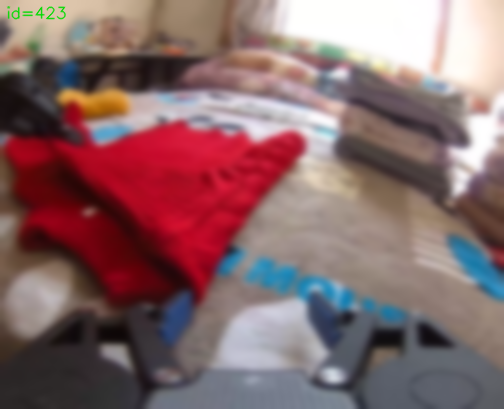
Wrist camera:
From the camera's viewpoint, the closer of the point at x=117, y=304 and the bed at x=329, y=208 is the point at x=117, y=304.
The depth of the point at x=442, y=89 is 131.5 cm.
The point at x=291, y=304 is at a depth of 17.2 cm.
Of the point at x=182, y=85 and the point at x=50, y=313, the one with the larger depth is the point at x=182, y=85.
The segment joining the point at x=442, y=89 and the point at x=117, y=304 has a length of 187.2 cm.
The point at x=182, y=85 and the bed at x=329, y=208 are 154.6 cm apart.
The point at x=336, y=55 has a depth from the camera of 153.2 cm.
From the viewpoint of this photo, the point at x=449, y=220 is 35.4 cm away.
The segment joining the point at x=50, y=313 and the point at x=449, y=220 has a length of 48.6 cm.
